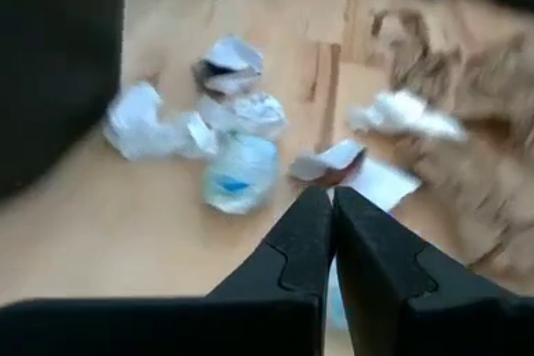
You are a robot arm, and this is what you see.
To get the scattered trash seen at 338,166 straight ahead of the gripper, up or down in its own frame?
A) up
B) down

B) down

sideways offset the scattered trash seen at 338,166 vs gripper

0.014 meters right.

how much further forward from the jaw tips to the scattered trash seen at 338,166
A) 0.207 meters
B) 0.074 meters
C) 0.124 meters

C) 0.124 meters

